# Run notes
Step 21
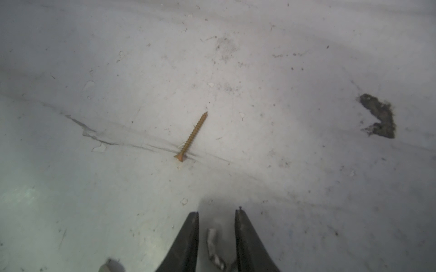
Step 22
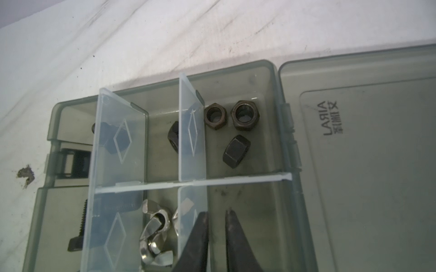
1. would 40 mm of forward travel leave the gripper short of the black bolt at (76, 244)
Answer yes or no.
No
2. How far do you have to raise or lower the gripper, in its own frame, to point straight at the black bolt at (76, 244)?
Down: 53 mm
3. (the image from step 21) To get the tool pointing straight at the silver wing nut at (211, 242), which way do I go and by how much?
Left: 2 mm; down: 16 mm
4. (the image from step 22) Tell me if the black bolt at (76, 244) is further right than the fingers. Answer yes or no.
No
